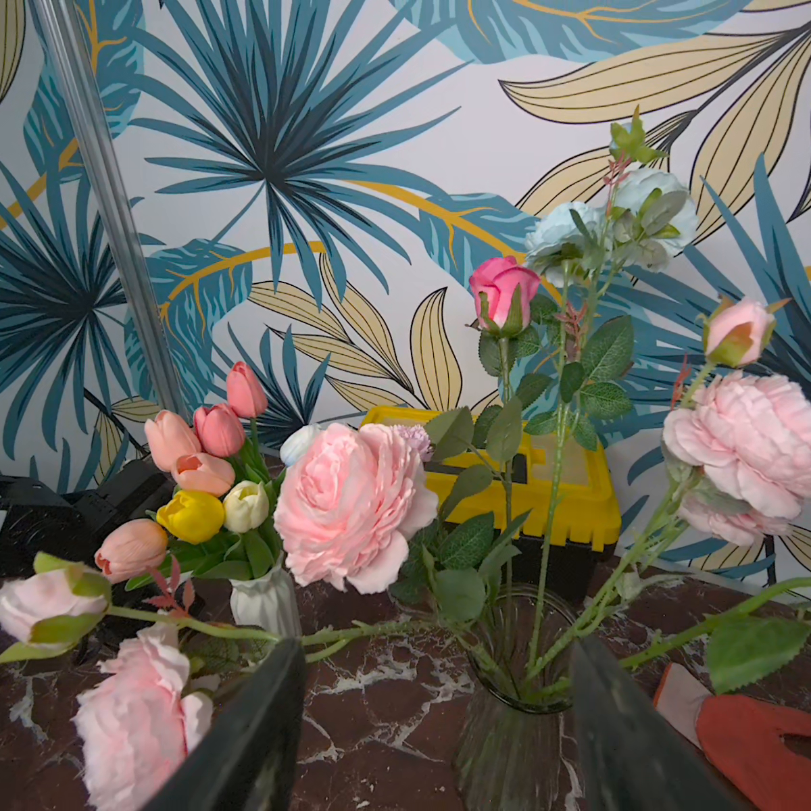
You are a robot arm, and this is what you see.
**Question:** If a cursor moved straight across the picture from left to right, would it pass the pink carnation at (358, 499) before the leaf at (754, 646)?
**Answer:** yes

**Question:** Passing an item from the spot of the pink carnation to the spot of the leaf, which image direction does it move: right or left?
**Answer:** right

